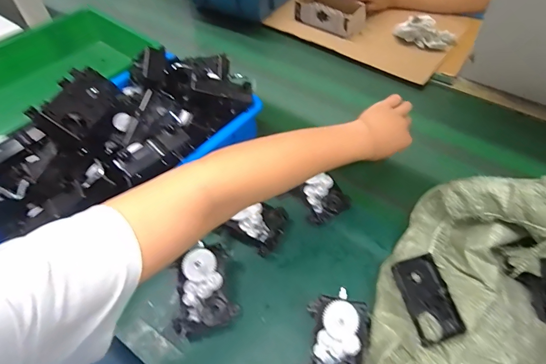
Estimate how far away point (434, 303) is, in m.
0.45
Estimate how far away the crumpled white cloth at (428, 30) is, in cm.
91.0
